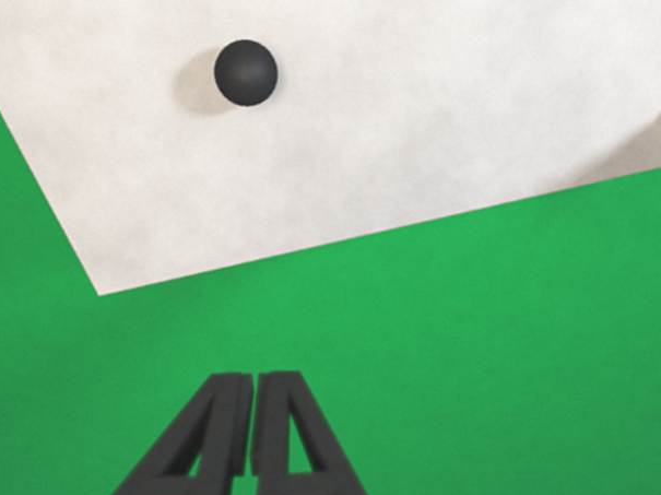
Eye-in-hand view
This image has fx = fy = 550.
How far are the tips of the gripper jaws from the ball?
29.5 centimeters
With 50 centimeters more along my pointing direction, would I still be short of the point at column 12, row 25?
no
Lateral offset, tool tip to the point at column 472, row 11?
12.2 centimeters right
